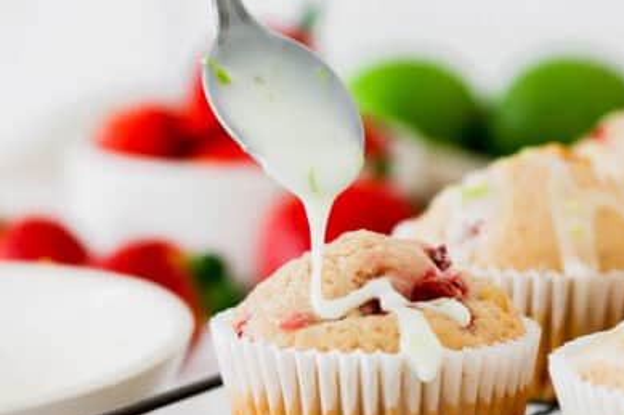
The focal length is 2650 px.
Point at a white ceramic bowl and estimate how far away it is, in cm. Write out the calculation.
Location: (169, 202)
Endpoints: (68, 186), (260, 217)
Size in the image = √((260 - 68)² + (217 - 186)²) = 194 px
True size ≈ 6.0 cm
Depth = focal length × true size / size in the image = 2650 × 6.0 / 194 = 82.0 cm
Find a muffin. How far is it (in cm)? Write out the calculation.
Location: (372, 378)
Endpoints: (222, 372), (530, 375)
Size in the image = √((530 - 222)² + (375 - 372)²) = 308 px
True size ≈ 6.2 cm
Depth = focal length × true size / size in the image = 2650 × 6.2 / 308 = 53.3 cm
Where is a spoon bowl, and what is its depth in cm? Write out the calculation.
Location: (281, 101)
Endpoints: (217, 37), (356, 170)
Size in the image = √((356 - 217)² + (170 - 37)²) = 192 px
True size ≈ 4.0 cm
Depth = focal length × true size / size in the image = 2650 × 4.0 / 192 = 55.2 cm
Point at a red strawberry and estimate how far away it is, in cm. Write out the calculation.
Location: (344, 218)
Endpoints: (257, 249), (403, 196)
Size in the image = √((403 - 257)² + (249 - 196)²) = 155 px
True size ≈ 4.5 cm
Depth = focal length × true size / size in the image = 2650 × 4.5 / 155 = 76.9 cm
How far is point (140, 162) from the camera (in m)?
0.82
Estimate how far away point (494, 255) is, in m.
0.60
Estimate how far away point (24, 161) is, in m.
0.96
